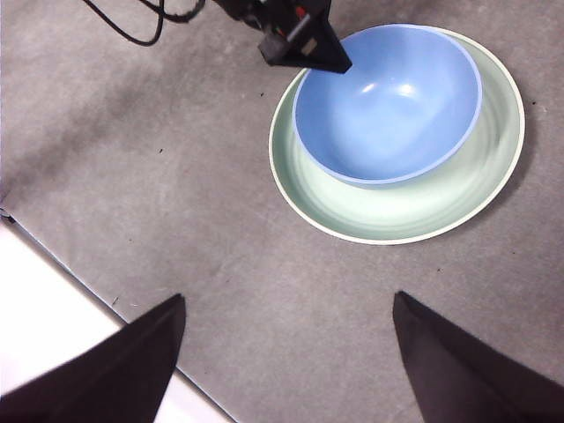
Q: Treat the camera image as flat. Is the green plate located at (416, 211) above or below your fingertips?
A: Above.
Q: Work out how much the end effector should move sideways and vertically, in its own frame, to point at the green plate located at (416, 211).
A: 10.1 cm to the right, then 4.3 cm down.
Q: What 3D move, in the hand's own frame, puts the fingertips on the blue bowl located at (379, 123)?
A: 8.1 cm to the right, then 1.5 cm up, then 25.8 cm forward.
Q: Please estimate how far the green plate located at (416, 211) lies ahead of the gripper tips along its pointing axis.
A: 19.0 cm.
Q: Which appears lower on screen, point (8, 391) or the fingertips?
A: Point (8, 391).
